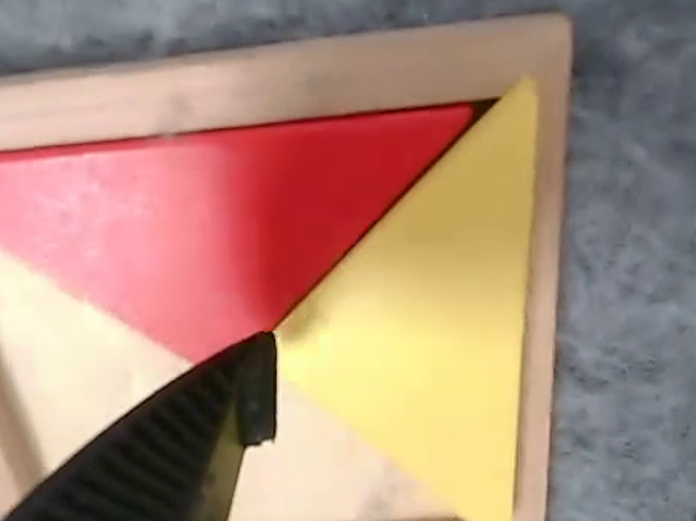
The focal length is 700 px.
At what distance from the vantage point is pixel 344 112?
11.2cm

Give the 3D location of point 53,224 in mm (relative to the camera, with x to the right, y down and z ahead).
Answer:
(-51, -6, 120)

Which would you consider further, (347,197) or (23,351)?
(23,351)

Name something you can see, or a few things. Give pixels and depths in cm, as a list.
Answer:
- yellow triangle (446, 337): 13.1 cm
- red triangle (198, 206): 11.8 cm

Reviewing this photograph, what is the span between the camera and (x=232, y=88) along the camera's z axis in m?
0.11

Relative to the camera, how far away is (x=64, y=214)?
0.391ft

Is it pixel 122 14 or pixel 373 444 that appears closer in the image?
pixel 122 14

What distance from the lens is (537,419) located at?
0.14 metres

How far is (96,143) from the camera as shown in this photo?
115 millimetres

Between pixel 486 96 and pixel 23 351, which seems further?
pixel 23 351

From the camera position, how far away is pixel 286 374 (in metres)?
0.14

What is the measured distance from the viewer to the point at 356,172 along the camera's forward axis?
11.6 centimetres

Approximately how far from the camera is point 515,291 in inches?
5.00

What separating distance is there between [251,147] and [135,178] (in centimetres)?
2.1

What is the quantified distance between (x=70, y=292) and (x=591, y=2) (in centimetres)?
10.8

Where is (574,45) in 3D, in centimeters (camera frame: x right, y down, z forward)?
(3.8, -3.6, 11.7)

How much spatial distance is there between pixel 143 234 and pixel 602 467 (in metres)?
0.11

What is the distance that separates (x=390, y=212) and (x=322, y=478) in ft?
0.23
